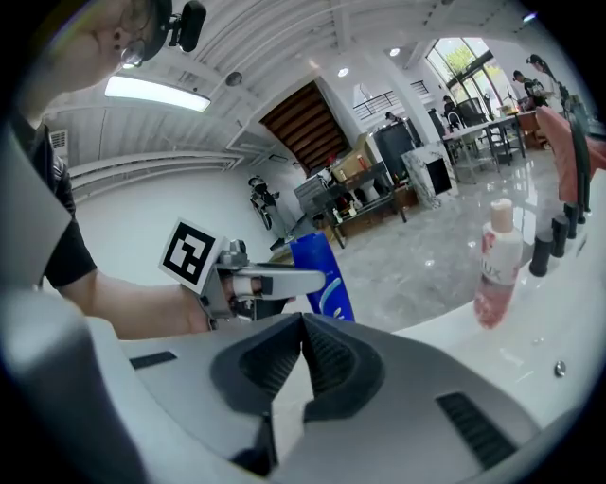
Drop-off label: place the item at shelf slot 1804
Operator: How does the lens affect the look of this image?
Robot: Strong fisheye distortion with dark corners
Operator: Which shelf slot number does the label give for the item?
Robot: The label gives shelf slot 1804.
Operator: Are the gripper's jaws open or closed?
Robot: Closed, or nearly so
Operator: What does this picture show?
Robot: A wide-angle view over a gripper shows a person's arm, a blue container and a pink bottle by a white surface, with a large bright room of tables and people behind.
Operator: Range to the surface at 394,217? Round it.
Robot: 6 feet
